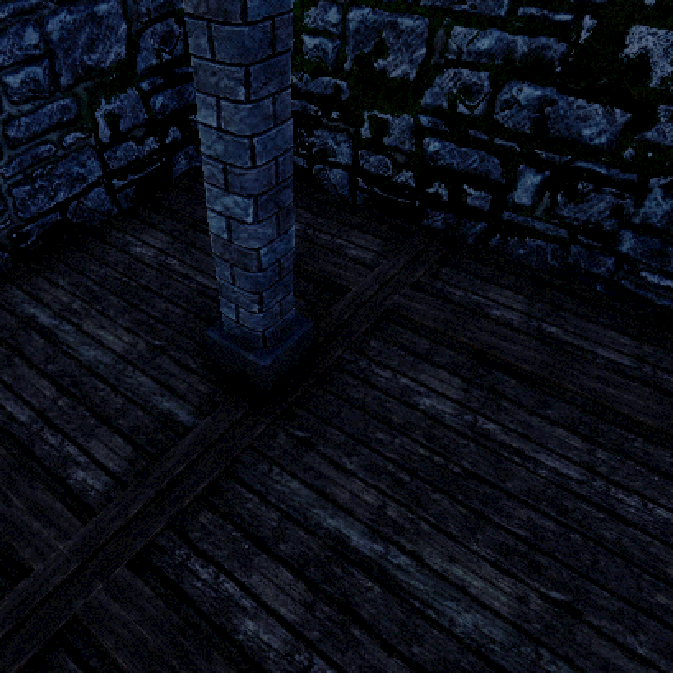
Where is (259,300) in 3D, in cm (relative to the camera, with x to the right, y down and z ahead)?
(-47, -21, 311)

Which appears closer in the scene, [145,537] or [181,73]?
[145,537]

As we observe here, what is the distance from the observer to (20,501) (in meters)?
2.84

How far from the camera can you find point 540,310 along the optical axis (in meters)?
4.45

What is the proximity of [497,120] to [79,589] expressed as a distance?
435cm

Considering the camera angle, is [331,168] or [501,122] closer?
[501,122]

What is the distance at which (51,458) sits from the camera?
122 inches

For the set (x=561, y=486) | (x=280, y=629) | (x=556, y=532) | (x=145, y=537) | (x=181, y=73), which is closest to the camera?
(x=280, y=629)

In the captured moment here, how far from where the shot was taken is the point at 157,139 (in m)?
5.32

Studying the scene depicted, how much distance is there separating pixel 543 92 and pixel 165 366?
135 inches

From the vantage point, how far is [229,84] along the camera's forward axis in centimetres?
232

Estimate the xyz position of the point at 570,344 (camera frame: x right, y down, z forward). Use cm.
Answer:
(173, 7, 416)

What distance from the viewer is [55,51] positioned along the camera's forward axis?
411 centimetres

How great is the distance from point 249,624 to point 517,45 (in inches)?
165

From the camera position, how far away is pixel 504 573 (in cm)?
282

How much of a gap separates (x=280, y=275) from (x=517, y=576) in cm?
208

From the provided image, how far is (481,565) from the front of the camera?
284 cm

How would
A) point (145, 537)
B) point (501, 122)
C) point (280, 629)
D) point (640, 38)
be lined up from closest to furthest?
point (280, 629) → point (145, 537) → point (640, 38) → point (501, 122)

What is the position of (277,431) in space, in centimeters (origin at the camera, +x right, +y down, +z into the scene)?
(-40, 62, 338)

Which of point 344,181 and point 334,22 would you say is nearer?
point 334,22

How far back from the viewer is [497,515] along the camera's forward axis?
306cm

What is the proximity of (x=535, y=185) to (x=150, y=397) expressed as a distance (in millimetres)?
3447

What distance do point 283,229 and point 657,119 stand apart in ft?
8.86
